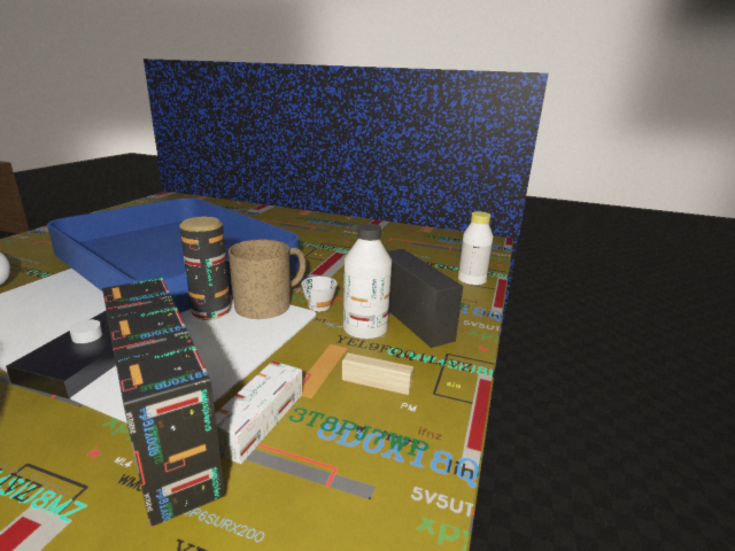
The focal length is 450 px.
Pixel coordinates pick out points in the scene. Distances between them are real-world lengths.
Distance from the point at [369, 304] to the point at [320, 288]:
0.126 meters
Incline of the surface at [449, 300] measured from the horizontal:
90 deg
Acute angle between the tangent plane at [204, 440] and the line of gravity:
0 deg
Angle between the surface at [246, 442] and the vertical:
0 deg
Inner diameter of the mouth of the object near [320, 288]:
0.048 meters
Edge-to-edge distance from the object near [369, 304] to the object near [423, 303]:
0.021 meters
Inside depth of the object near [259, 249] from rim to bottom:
0.085 meters
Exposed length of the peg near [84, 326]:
0.013 meters
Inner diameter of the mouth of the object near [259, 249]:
0.078 meters
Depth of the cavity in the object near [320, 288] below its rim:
0.031 meters
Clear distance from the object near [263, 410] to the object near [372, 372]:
0.050 meters
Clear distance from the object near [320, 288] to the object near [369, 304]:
0.028 meters
